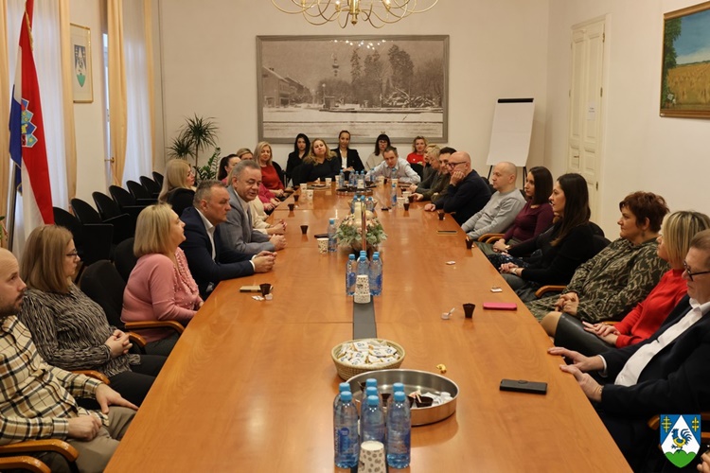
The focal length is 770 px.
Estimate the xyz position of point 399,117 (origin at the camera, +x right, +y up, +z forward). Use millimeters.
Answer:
(719, 1901, 12289)

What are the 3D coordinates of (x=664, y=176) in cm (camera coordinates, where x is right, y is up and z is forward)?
(304, 59, 755)

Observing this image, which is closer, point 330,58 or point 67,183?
point 67,183

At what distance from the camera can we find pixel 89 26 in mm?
8898

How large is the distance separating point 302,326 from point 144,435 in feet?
3.94

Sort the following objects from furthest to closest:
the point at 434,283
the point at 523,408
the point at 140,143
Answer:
the point at 140,143 → the point at 434,283 → the point at 523,408

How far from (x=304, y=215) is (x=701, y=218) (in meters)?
4.16

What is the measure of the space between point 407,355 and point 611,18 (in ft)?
24.2

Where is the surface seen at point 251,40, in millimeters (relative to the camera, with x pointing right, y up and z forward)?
(-1625, 3079, 12039)

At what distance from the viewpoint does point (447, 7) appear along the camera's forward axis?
1199 cm

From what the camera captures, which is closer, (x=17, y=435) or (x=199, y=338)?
(x=17, y=435)

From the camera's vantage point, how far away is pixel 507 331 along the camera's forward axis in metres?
3.38

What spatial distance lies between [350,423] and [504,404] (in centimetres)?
68

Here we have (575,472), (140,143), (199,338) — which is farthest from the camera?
(140,143)

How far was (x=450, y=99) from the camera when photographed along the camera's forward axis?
12.2 meters

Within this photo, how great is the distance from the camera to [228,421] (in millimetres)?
2443

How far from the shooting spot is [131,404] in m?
3.18

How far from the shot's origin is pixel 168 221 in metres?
4.03

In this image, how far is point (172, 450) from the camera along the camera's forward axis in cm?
224

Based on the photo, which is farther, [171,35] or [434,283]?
[171,35]

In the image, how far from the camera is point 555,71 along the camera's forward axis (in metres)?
11.6

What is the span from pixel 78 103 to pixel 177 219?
4983 mm

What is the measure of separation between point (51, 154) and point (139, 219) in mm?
3821
